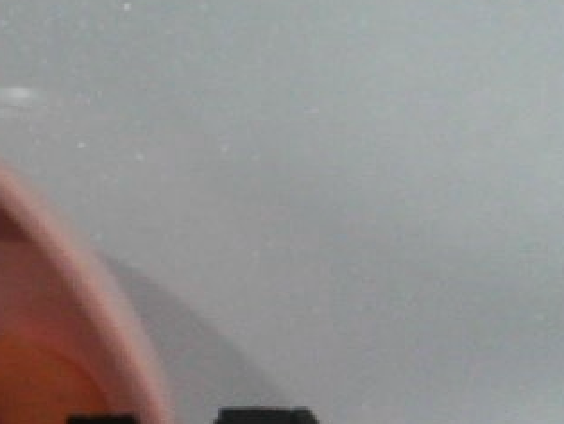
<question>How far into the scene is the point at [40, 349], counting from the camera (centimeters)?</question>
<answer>14 centimeters</answer>
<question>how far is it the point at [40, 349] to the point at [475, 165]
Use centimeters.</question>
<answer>8 centimeters</answer>
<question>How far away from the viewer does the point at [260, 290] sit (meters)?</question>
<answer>0.15 meters</answer>
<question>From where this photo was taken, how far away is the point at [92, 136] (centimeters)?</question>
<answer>15 centimeters</answer>
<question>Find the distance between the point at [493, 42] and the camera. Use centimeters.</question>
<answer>15 centimeters</answer>
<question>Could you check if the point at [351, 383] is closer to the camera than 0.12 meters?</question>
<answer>No</answer>
